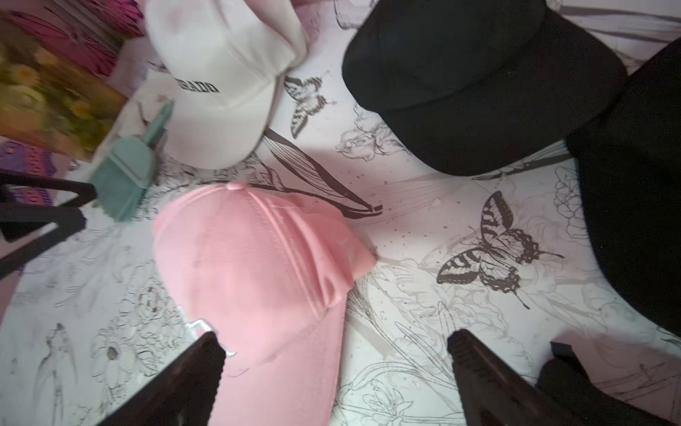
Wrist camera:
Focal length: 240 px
Suppose the image were accidentally flipped top-to-bottom. On which side of centre would the white cap at 225,56 then be, right or left?
a. right b. left
b.

Suppose the robot is aiming for the white cap at 225,56 but is positioned above the black cap at 481,77 by mistake. To fix this, should it move left or right?
a. right b. left
b.

From the camera's view, does the pink cap at 261,258 add to the count of things on the gripper's right side?
a. no b. yes
a.

To push the black cap at 481,77 toward the pink cap at 261,258, which side of the black cap at 481,77 does my hand go on, left or right, from the camera's view?
a. right b. left
a.

